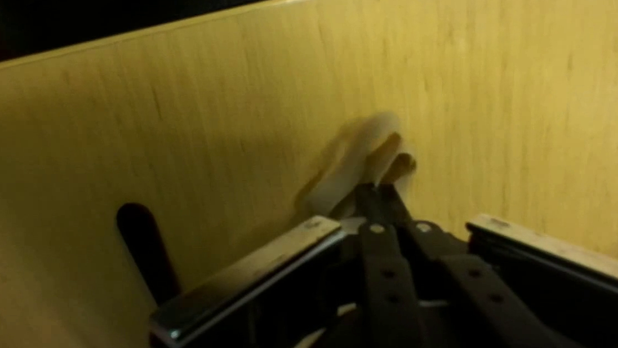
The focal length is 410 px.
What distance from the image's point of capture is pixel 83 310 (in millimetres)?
206

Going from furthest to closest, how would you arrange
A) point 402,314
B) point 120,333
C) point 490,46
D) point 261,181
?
point 120,333, point 261,181, point 490,46, point 402,314

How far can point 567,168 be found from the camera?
0.18 m

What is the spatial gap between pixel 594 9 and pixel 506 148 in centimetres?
6.0

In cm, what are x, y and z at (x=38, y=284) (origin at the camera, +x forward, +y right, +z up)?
(20.1, -13.3, -5.5)

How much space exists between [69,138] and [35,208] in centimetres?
4.0

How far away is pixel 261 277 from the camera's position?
0.331 feet

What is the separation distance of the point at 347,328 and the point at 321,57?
10.8 centimetres

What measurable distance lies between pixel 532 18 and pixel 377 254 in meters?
0.12

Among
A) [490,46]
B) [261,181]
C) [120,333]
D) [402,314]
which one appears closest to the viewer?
[402,314]

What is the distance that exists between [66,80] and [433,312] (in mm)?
162

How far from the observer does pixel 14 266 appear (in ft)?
0.65

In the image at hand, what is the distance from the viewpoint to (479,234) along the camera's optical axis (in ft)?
0.40

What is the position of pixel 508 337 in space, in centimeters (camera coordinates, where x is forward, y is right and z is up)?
(7.3, 3.6, -2.9)

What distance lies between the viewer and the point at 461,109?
6.59 inches

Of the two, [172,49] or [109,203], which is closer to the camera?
[172,49]

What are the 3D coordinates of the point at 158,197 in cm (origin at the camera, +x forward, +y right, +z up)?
(18.4, -6.8, -1.1)

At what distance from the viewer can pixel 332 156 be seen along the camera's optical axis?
6.92 inches

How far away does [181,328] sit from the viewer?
8.3 centimetres

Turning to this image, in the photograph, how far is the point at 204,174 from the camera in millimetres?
180

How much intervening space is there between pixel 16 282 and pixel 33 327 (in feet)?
0.09

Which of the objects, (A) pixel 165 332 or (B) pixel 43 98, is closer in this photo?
(A) pixel 165 332
